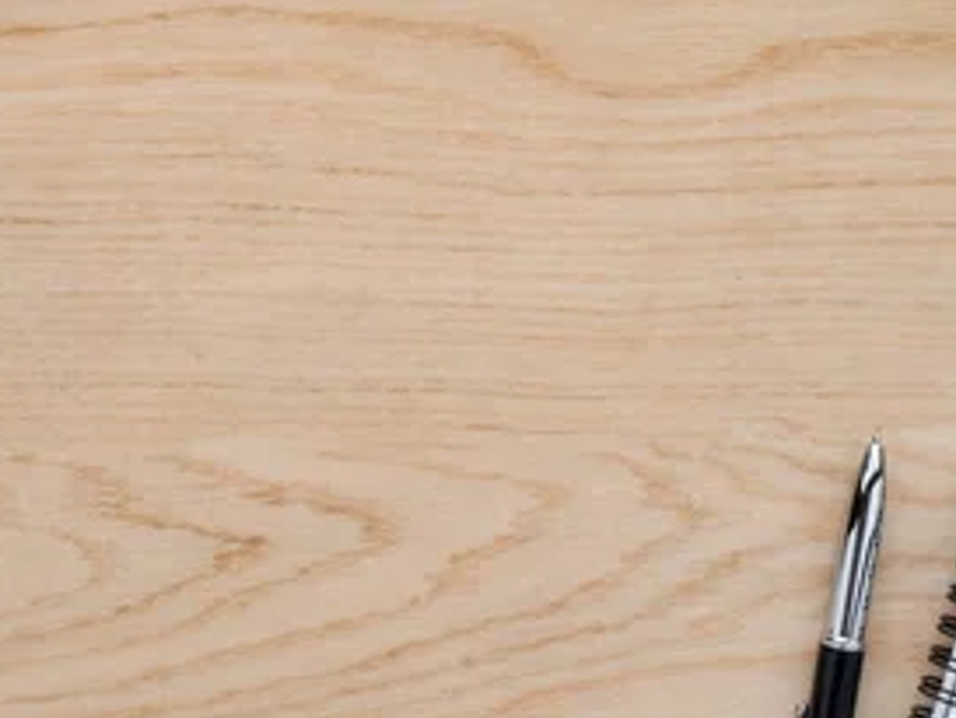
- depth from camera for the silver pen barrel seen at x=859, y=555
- roughly 863 mm
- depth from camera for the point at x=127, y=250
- roughly 874 mm
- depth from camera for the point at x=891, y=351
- roughly 876 mm
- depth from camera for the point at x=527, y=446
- roughly 876 mm
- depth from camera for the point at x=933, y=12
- roughly 875 mm
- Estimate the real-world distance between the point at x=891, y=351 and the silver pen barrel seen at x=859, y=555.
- roughly 58 mm
